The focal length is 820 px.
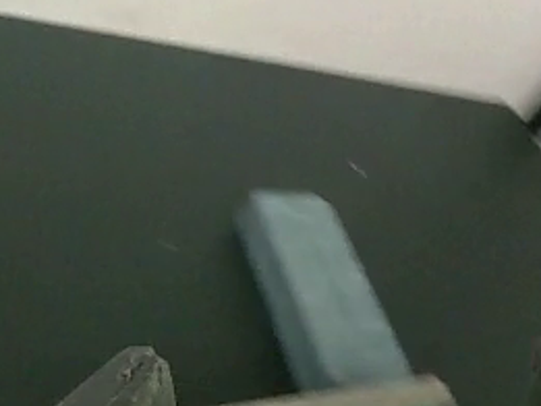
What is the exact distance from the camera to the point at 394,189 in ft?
2.410

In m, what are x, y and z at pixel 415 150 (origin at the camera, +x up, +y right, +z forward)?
(0.053, 0.145, 0.800)

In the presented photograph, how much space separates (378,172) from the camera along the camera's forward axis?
2.430 feet

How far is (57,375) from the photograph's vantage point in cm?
47.0

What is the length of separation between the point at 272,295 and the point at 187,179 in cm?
11.9

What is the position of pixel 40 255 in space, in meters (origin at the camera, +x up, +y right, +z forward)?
(-0.031, -0.139, 0.518)

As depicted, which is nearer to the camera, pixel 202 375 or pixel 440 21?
pixel 202 375

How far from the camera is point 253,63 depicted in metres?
0.774

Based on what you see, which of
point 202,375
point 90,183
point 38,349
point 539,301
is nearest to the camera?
point 38,349

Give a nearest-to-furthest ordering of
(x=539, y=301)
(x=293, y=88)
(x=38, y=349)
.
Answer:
(x=38, y=349) → (x=539, y=301) → (x=293, y=88)

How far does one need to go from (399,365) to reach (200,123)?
0.261 meters

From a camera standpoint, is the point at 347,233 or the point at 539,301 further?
the point at 539,301

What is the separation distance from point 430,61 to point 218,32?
0.848 feet

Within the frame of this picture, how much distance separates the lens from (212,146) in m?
0.661

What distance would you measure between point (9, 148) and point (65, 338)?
150 mm

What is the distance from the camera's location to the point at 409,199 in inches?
28.91

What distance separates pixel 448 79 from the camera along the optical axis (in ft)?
2.997

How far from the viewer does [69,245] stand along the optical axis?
53.3cm

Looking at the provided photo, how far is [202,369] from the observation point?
0.514m

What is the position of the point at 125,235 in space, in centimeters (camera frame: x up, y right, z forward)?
(-2.0, -9.6, 55.9)

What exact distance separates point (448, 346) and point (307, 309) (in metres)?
0.147

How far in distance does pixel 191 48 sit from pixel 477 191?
31.1 cm

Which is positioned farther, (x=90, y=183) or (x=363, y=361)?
(x=90, y=183)
